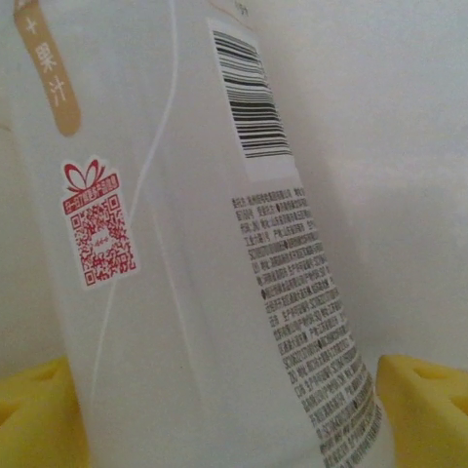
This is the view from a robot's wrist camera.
Query: In the wrist camera image, what side-to-side and up-down translation aligns the tool tip with the plastic bottle at (204, 243), in millimeters?
Result: 7 mm left, 41 mm up
